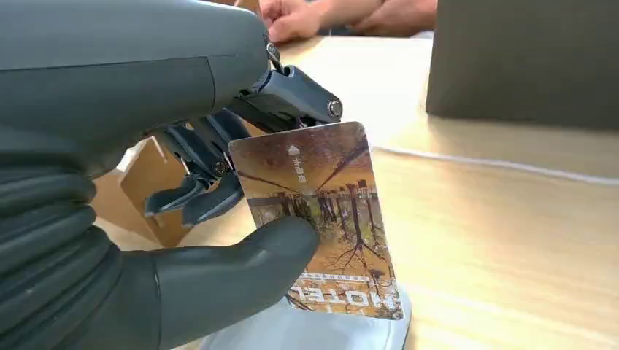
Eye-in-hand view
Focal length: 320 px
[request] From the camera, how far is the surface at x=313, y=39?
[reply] 50.5 centimeters
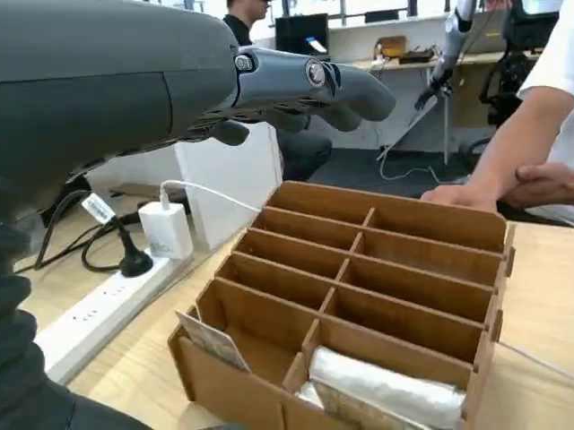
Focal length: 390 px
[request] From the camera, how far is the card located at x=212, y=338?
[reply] 25.6 centimeters
